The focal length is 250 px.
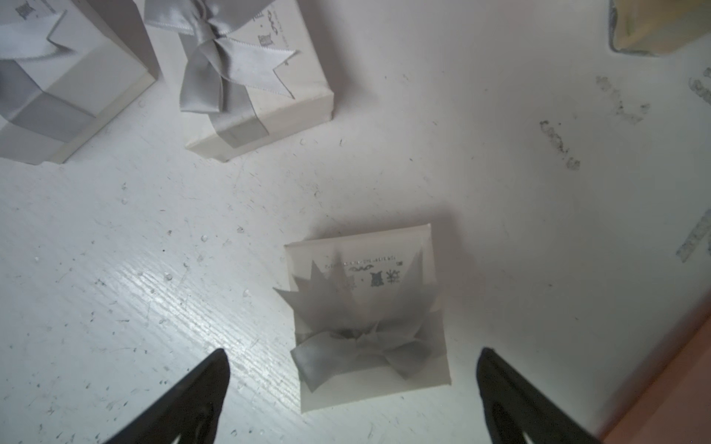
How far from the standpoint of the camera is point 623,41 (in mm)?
163

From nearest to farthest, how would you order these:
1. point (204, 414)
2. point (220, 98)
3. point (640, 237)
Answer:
point (204, 414)
point (220, 98)
point (640, 237)

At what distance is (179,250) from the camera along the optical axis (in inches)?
5.80

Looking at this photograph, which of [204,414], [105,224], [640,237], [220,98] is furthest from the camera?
[640,237]

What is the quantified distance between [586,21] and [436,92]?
118mm

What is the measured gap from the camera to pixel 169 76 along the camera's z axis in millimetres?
115

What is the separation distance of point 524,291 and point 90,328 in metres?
0.26

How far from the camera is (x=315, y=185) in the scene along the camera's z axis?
15.4 cm

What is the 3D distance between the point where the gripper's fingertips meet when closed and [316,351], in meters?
0.03

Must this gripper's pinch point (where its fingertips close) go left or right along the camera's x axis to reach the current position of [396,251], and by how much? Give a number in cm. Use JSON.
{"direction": "right", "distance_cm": 2.1}

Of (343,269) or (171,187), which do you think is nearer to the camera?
(343,269)

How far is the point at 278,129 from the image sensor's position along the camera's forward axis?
136mm

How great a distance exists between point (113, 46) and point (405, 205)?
0.17 metres

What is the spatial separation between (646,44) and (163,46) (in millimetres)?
282

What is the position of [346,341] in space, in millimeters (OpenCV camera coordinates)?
(-3, 52, 115)

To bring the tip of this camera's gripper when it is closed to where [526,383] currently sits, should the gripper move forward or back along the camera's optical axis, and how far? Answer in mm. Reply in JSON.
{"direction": "back", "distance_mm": 19}

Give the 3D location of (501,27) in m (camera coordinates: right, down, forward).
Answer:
(0.099, -0.120, 0.166)

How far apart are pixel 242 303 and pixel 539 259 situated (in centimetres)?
19.1

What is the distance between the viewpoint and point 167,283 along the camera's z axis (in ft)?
0.48

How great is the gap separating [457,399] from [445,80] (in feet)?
0.62

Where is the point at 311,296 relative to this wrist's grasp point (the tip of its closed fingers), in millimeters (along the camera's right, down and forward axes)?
(-20, -17, 20)

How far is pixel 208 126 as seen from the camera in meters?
0.12

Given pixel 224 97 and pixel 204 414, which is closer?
pixel 204 414

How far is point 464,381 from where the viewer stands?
0.518ft

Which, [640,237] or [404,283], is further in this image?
[640,237]

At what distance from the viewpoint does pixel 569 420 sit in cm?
6.5

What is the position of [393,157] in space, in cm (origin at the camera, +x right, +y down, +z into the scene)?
(2.6, -3.7, 15.8)
